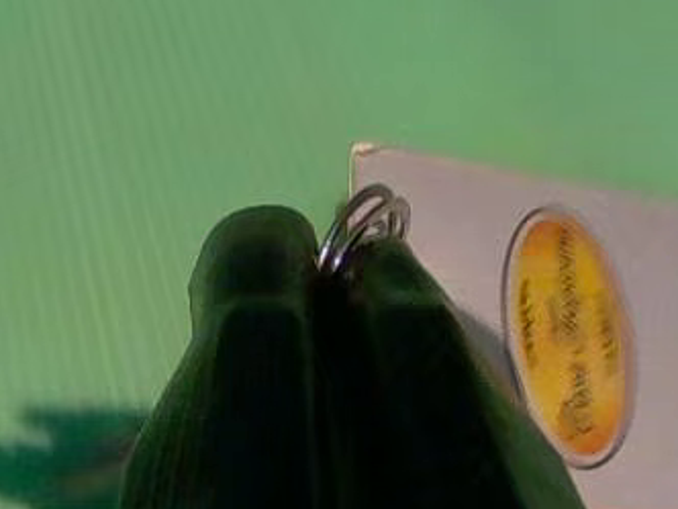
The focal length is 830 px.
Measured from the camera, the surface at (293, 68) is 15.6 cm away.
Looking through the camera, the surface at (111, 274) is about 13.6 cm away.
The depth of the surface at (452, 270) is 13.7 cm.
Relative to the camera, the surface at (562, 13) sits at a depth of 16.5 cm.
The surface at (366, 115) sits 15.2 cm from the camera.
